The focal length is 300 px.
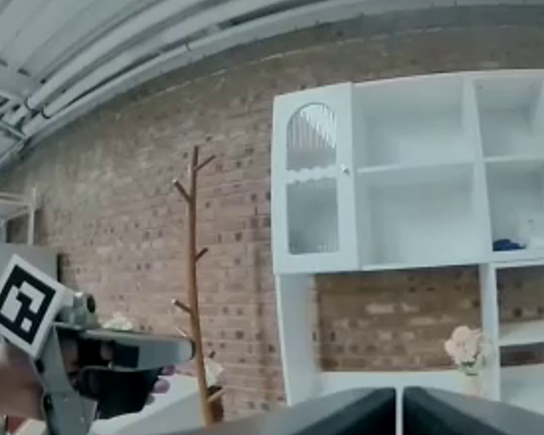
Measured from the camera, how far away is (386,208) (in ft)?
3.596

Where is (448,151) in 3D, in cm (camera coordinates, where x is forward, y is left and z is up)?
(99.5, -65.1, 27.2)

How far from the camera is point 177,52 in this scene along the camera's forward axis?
5.801 feet

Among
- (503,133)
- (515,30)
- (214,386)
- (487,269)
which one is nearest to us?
(487,269)

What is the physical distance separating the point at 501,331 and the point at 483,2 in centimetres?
158.5

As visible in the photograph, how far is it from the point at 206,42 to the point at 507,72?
155.3cm

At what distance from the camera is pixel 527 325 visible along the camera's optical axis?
2.424ft

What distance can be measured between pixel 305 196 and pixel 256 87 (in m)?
0.886

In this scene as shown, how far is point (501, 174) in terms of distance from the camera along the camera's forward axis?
2.702 ft

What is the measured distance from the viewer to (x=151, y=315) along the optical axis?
1766 mm

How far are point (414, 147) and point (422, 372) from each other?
2.958ft

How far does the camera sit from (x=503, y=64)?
3.279 ft

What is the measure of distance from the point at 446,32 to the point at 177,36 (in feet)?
4.650

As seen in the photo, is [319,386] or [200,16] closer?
[319,386]

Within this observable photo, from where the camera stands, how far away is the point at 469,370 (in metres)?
0.703

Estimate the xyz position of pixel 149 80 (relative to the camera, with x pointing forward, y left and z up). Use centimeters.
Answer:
(210.3, 88.9, 92.8)

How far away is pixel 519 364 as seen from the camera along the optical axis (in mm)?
775

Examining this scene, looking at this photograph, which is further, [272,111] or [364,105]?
[272,111]

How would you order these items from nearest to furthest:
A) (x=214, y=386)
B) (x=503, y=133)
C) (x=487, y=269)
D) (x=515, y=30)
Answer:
1. (x=487, y=269)
2. (x=503, y=133)
3. (x=515, y=30)
4. (x=214, y=386)

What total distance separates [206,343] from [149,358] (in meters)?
1.382

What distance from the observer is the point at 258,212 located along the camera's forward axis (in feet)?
4.849

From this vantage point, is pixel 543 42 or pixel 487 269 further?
pixel 543 42

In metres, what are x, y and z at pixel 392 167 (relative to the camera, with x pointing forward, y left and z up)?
(0.886, -0.369, 0.166)
